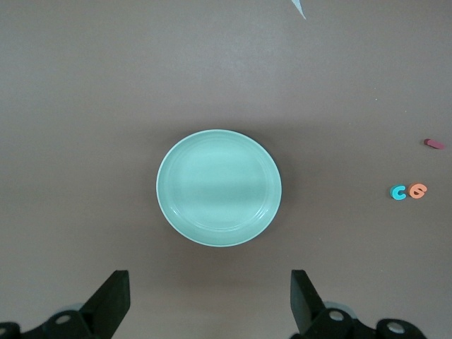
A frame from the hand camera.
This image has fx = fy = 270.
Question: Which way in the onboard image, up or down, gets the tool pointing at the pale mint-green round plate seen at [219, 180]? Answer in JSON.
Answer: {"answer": "up"}

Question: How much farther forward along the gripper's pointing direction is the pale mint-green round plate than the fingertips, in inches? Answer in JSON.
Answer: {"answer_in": 11.3}

